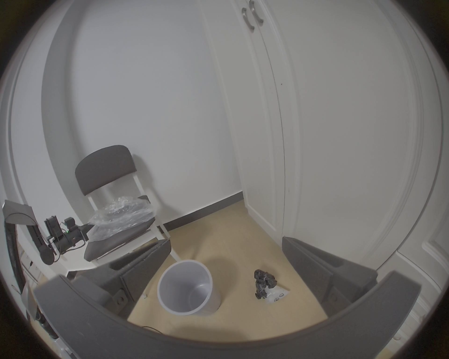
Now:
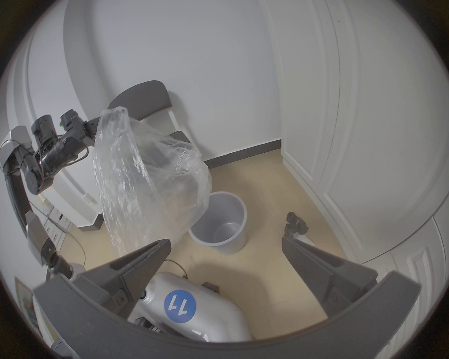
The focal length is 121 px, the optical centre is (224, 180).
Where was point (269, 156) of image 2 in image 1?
[234, 208]
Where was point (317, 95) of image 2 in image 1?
[265, 159]
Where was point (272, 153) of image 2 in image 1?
[236, 205]
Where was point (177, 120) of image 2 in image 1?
[142, 183]
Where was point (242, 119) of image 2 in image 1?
[204, 178]
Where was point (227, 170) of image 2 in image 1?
[195, 227]
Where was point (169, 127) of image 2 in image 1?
[134, 191]
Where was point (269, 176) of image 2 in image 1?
[236, 230]
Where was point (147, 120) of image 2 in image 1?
[114, 181]
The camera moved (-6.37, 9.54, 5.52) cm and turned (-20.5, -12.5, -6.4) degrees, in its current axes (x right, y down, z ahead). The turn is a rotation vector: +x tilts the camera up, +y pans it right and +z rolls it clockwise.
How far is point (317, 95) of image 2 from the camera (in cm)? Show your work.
In image 1: (265, 159)
Lens distortion: too large to triangulate
Depth ≈ 31.3 cm
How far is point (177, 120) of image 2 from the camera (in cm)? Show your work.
In image 1: (142, 183)
Lens distortion: too large to triangulate
Depth ≈ 76.6 cm
